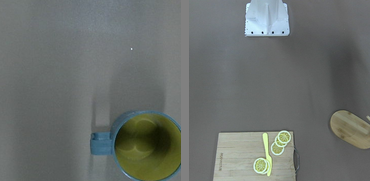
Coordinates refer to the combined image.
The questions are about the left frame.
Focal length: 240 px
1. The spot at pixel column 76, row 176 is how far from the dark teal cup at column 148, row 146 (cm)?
11.7 cm.
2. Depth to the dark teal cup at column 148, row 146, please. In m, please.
0.360 m.
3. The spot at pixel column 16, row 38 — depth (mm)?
371 mm.
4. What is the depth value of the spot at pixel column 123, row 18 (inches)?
14.6 in.
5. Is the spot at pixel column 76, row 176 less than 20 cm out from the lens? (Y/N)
N.
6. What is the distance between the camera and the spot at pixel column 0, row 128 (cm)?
36.5 cm.
